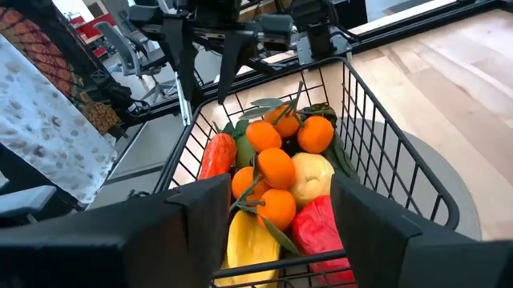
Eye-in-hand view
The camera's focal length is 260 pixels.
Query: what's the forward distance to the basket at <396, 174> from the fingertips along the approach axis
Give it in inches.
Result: 3.7 in.
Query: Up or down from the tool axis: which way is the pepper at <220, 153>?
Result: Down.
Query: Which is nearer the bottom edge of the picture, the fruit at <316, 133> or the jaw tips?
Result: The jaw tips.
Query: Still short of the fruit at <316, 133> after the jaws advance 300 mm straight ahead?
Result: No.
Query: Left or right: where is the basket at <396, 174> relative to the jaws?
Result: Right.
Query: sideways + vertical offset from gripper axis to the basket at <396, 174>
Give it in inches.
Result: Right by 4.1 in, down by 1.7 in.
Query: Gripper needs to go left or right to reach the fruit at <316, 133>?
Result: Right.
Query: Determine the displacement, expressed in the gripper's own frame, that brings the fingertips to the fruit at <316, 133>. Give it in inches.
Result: Right by 2.3 in, down by 1.5 in, forward by 7.4 in.
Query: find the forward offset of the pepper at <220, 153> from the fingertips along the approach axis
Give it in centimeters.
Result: 20.0 cm.
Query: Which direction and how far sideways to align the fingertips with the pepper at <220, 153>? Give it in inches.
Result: Left by 2.1 in.
